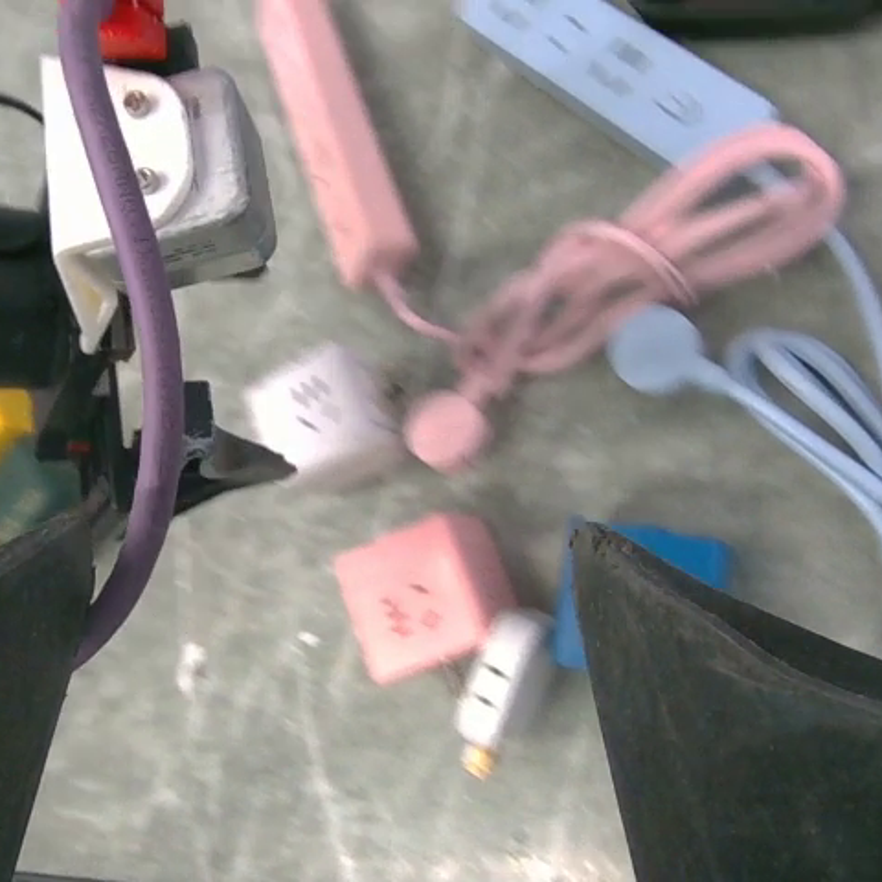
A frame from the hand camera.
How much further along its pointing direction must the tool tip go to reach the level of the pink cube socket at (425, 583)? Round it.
approximately 9 centimeters
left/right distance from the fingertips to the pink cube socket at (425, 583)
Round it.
right by 3 centimeters
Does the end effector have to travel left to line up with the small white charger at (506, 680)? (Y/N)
N
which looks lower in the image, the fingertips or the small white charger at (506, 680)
the small white charger at (506, 680)
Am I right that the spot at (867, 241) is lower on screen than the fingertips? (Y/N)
N
